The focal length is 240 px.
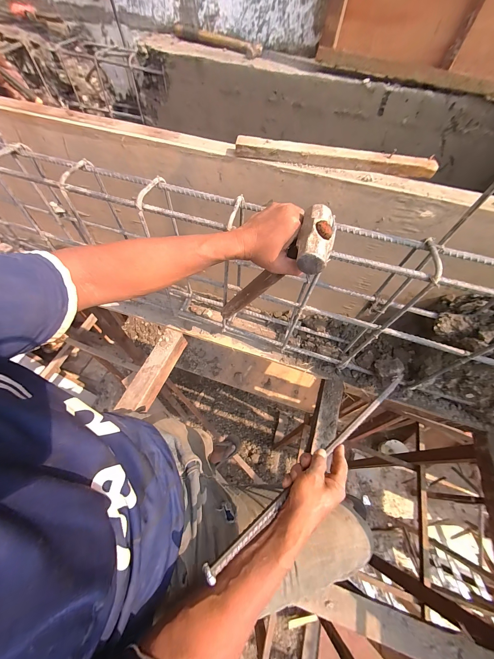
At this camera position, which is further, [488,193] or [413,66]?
[413,66]

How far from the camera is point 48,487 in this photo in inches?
7.79

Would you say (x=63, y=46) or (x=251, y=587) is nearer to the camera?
(x=251, y=587)

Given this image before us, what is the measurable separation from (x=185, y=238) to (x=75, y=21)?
140.8cm

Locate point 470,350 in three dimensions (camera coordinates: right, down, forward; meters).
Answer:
(0.417, 0.039, 0.455)

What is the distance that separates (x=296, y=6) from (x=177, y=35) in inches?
17.53

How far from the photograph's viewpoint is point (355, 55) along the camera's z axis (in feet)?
2.29

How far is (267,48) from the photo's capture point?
2.703 ft

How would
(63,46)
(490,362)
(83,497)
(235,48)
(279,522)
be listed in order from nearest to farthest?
1. (83,497)
2. (279,522)
3. (490,362)
4. (235,48)
5. (63,46)

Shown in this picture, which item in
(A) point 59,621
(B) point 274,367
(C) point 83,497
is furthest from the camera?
(B) point 274,367

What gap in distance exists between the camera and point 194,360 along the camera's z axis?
6.052 ft

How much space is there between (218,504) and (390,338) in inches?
21.32

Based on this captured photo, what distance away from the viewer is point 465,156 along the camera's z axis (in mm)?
755

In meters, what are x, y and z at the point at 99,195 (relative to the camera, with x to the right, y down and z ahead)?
(-0.271, -0.246, 0.449)

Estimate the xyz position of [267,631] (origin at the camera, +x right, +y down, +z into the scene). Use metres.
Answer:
(0.100, 1.473, 1.193)

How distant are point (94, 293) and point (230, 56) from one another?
0.97 metres

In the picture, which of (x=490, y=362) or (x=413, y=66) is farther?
(x=413, y=66)

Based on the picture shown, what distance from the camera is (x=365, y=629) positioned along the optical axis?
1.411ft

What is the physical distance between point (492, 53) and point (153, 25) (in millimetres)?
1088

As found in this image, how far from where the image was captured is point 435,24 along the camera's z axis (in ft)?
2.07

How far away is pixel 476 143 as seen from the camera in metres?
0.72

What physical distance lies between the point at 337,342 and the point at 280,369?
1123 mm

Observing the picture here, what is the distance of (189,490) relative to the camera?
43.3 centimetres
